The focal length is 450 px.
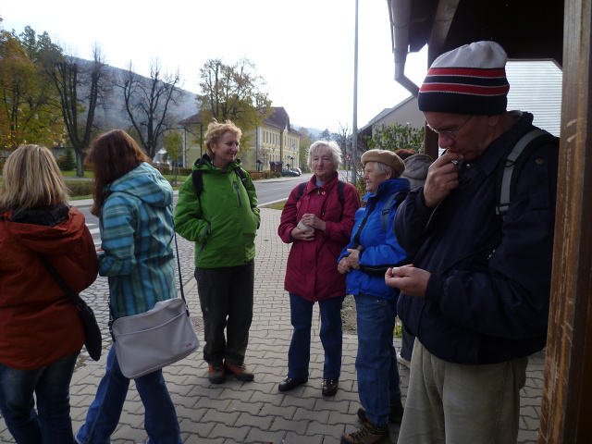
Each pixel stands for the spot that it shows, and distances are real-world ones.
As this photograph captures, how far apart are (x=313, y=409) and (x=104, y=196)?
2092 mm

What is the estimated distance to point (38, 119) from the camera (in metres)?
33.6

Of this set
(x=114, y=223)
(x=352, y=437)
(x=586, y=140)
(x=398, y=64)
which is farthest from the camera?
(x=398, y=64)

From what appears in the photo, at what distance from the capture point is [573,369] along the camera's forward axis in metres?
0.96

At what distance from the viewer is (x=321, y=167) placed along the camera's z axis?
344 cm

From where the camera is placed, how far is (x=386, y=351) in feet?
9.23

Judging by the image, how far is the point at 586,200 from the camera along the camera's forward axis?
92 cm

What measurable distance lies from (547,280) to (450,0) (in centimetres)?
239

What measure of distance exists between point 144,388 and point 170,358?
0.82ft

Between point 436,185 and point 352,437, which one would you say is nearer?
point 436,185

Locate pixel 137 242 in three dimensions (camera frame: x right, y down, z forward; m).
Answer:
(-0.89, 0.12, 2.54)

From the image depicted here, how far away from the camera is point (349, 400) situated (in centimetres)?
342

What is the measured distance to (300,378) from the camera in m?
3.64

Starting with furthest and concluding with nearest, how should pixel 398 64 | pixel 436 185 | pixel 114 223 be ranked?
1. pixel 398 64
2. pixel 114 223
3. pixel 436 185

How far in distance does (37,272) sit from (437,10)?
319 centimetres

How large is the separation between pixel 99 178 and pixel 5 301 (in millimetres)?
778

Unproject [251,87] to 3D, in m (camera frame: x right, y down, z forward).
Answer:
(-4.27, -12.80, 42.84)

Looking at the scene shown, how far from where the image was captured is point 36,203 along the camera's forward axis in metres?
2.23

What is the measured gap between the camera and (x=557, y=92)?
4.54m

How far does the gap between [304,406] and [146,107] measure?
2040 inches

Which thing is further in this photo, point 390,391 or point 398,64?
point 398,64

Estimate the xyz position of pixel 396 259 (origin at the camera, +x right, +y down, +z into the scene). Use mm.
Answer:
(583, 218, 2617)
